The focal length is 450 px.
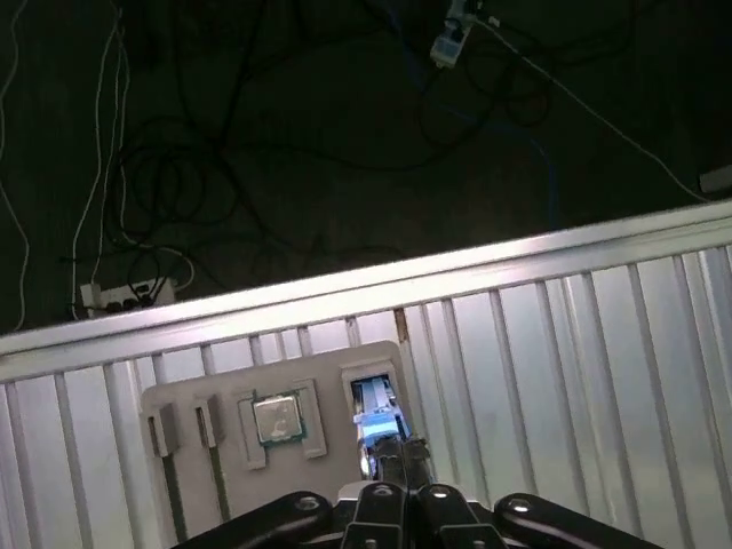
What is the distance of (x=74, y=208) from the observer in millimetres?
1202

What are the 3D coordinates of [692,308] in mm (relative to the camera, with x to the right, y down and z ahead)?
(274, 23, 376)

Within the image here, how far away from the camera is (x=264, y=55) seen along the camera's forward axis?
3.947 ft

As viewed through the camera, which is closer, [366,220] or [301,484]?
[301,484]

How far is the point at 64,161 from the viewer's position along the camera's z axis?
47.46 inches

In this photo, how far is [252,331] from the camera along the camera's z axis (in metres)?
0.365

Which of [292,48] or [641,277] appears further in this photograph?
[292,48]

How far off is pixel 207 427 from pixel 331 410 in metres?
0.092

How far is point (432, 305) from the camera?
370 millimetres

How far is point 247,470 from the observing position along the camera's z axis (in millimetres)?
351

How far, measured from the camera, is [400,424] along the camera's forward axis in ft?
0.739

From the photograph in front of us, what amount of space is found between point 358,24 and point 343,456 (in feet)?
3.897

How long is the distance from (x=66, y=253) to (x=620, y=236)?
130.5cm

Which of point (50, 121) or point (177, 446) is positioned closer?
point (177, 446)

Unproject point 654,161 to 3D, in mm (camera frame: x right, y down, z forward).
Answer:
(800, -329, 1241)

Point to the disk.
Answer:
(368, 403)

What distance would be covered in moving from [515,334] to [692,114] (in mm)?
1283

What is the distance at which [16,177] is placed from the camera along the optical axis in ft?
3.956
